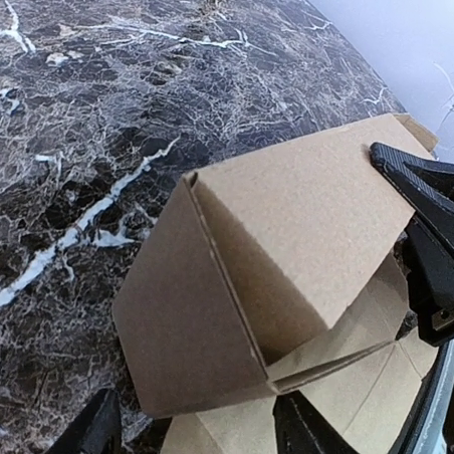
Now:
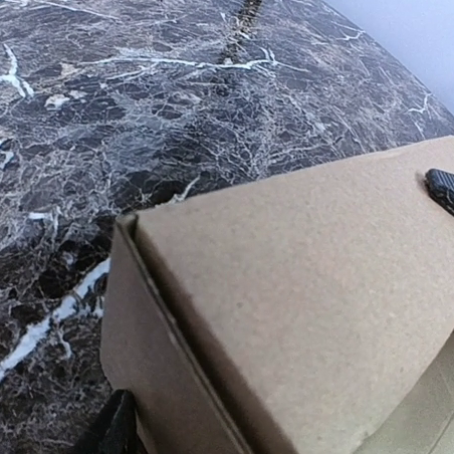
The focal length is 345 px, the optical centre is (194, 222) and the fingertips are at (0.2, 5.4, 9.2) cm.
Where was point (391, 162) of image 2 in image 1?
[343, 135]
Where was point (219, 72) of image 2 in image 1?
[198, 48]
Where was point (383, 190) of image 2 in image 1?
[338, 159]
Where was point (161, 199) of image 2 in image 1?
[148, 152]
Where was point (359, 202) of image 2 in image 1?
[324, 167]
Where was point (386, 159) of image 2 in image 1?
[340, 133]
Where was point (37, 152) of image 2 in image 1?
[41, 102]
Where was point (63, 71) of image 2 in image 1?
[62, 32]
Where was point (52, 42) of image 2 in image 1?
[50, 4]
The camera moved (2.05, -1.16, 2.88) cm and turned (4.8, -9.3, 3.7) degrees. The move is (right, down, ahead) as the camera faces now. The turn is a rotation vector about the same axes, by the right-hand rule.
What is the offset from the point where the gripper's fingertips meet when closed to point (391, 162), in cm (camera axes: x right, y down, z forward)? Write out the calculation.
Same point in image 1: (343, 135)
Lens distortion: too large to triangulate
Depth by eye ≈ 9.2 cm
Right of the camera ≈ 6.0 cm
Down from the camera ≈ -1.8 cm
From the fingertips = (right, down, depth) - fingertips = (6.0, -1.8, 9.2) - (0.2, 5.4, 9.2) = (5.8, -7.2, 0.0) cm
Between the fingers? no
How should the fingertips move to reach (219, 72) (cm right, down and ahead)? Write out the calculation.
Same point in image 1: (198, 48)
Lens distortion: too large to triangulate
Depth by eye ≈ 26.0 cm
Right of the camera ≈ 2.0 cm
Down from the camera ≈ -12.1 cm
From the fingertips = (right, down, depth) - fingertips = (2.0, -12.1, 26.0) - (0.2, 5.4, 9.2) = (1.8, -17.5, 16.8) cm
Between the fingers? no
